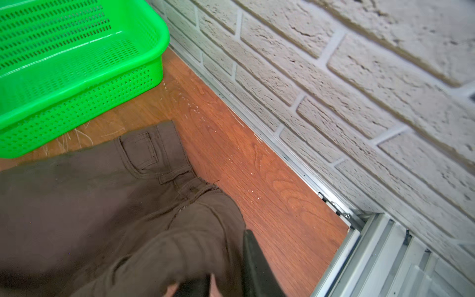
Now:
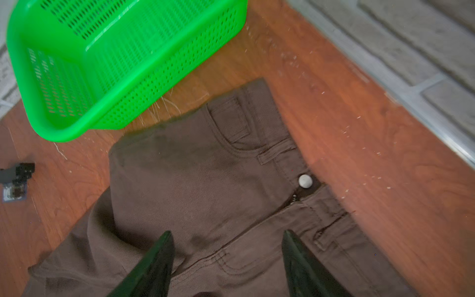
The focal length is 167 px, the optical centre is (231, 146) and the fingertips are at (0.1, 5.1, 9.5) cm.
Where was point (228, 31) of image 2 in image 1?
[145, 83]
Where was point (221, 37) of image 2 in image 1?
[139, 86]
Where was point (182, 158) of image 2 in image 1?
[82, 182]
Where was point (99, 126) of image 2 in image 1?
out of view
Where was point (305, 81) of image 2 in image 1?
[204, 123]
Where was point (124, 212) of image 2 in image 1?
out of view
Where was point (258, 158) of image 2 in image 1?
[159, 179]
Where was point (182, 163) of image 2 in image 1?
[80, 187]
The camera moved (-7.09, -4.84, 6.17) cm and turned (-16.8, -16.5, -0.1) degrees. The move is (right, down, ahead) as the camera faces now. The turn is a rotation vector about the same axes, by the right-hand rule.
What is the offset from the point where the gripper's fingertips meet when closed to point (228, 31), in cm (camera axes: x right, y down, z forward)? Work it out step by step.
Same point in image 1: (145, 83)
Lens distortion: small
Without the rotation = (145, 83) rotated by (16.8, 16.5, 0.1) degrees = (191, 29)
Shift in x = 191 - 228 = -37 px
Pixels from centre = 191 - 231 = -40 px
Depth = (focal length * move right - pixels from centre * move ahead) / shift = (167 * (-7.09) - (-40) * 6.17) / (-37) = (-1184.03 - (-246.8)) / (-37) = -937.23 / (-37) = 25.3 cm
Right of the camera: about -0.5 cm
Down from the camera: about -16.4 cm
From the fingertips = (right, down, depth) - fingertips = (-0.5, -16.4, 25.3) - (0.1, 5.1, 9.5) = (-0.6, -21.5, 15.8) cm
Is that point where the fingertips would close? no
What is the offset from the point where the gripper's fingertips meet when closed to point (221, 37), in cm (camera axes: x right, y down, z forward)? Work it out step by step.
Same point in image 1: (139, 86)
Lens distortion: small
Without the rotation = (139, 86) rotated by (16.8, 16.5, 0.1) degrees = (186, 33)
Shift in x = 186 - 221 = -35 px
Pixels from centre = 186 - 231 = -45 px
Depth = (focal length * move right - pixels from centre * move ahead) / shift = (167 * (-7.09) - (-45) * 6.17) / (-35) = (-1184.03 - (-277.65)) / (-35) = -906.38 / (-35) = 25.9 cm
Right of the camera: about -1.5 cm
Down from the camera: about -15.8 cm
From the fingertips = (right, down, depth) - fingertips = (-1.5, -15.8, 25.9) - (0.1, 5.1, 9.5) = (-1.6, -20.9, 16.4) cm
Is that point where the fingertips would close? no
